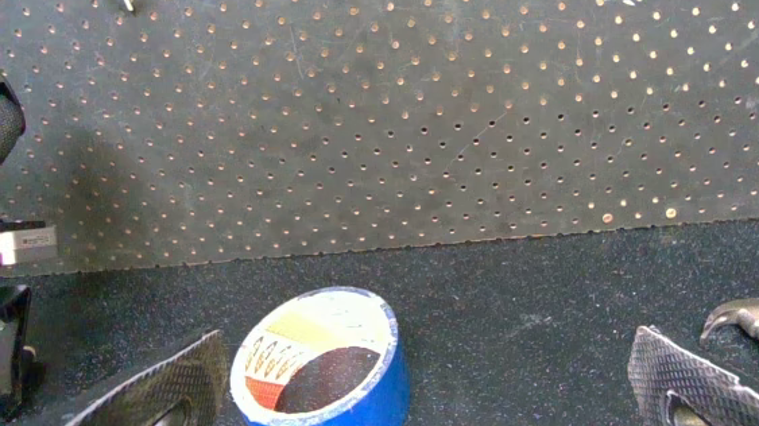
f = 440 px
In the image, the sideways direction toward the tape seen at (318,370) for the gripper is left.
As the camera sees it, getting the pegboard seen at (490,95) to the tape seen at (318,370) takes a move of 115 millimeters to the left, 186 millimeters down and 48 millimeters back.
